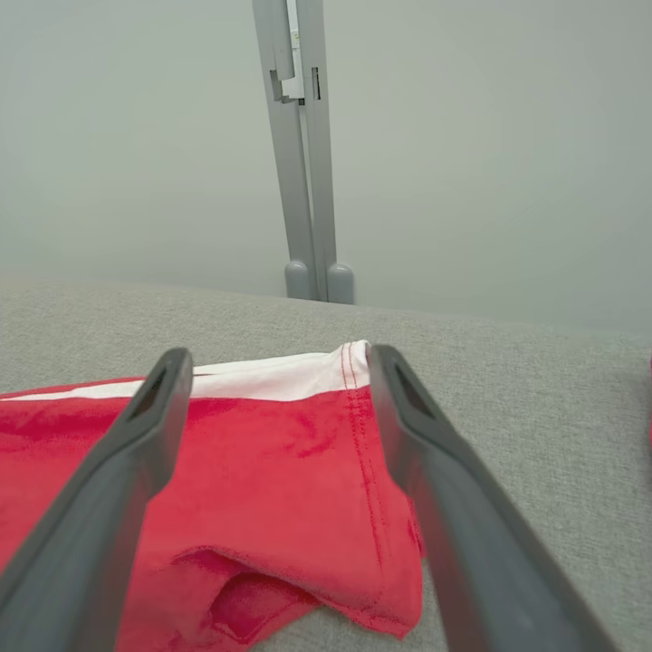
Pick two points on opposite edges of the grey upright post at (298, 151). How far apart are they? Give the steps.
Physical size ≈ 8.0 cm
Opposite edges: (273, 155), (331, 148)
Apparent size = √((331 − 273)² + (155 − 148)²) = 58 px
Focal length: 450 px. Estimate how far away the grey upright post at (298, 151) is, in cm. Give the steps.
Depth = focal length × physical size / apparent size = 450 × 8.0 / 58 = 62.1 cm
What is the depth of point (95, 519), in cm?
6.7
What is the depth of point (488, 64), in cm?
45.9
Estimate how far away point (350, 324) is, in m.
0.352
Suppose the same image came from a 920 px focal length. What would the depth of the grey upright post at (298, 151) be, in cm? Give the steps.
Depth = focal length × physical size / apparent size = 920 × 8.0 / 58 = 126.9 cm
